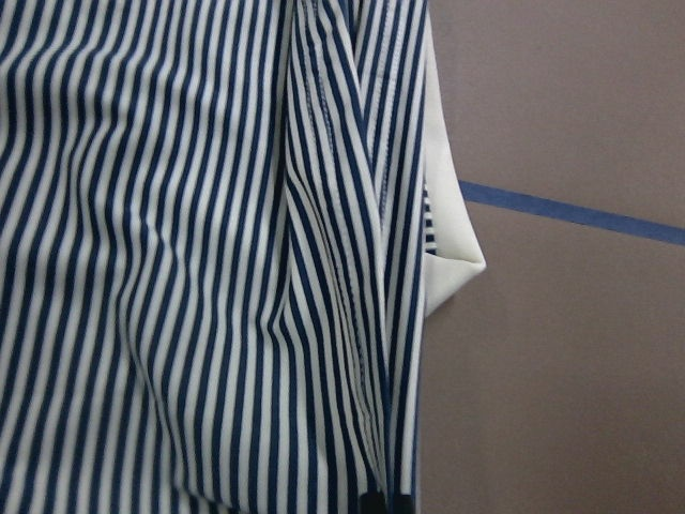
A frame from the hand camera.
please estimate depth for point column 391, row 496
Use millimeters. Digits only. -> 157
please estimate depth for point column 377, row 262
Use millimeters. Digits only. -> 179
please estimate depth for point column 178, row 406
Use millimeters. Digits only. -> 167
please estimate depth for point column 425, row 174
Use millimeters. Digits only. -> 214
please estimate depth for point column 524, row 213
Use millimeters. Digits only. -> 249
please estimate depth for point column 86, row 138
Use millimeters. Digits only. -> 189
